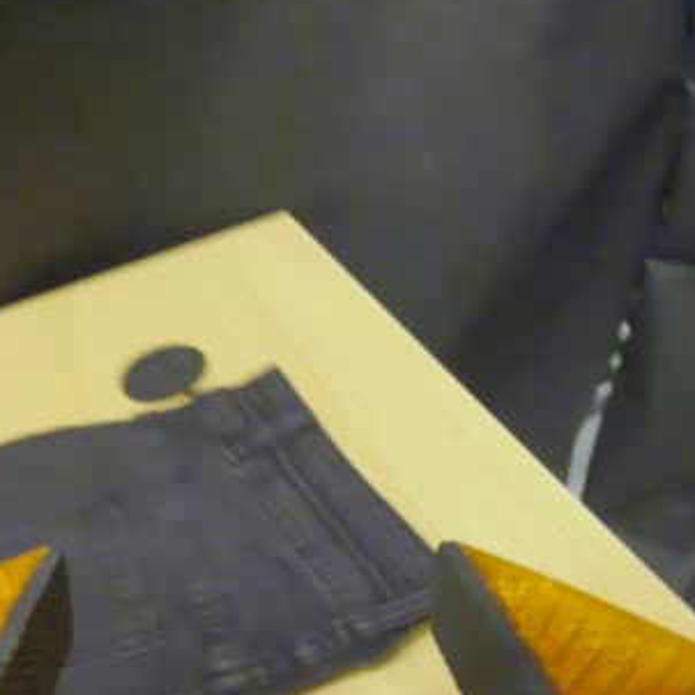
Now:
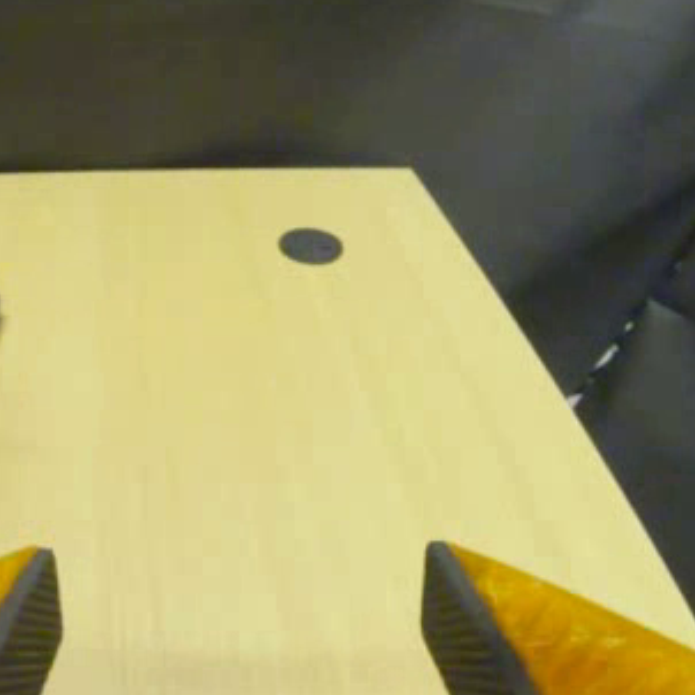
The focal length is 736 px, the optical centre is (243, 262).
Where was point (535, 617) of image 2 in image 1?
on the gripper
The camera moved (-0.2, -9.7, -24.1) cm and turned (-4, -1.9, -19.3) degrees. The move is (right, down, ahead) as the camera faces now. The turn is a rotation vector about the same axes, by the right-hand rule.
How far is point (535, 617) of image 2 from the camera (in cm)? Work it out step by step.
Same point in image 1: it moves with the camera, so can't triangulate
Depth ~ 11.0 cm
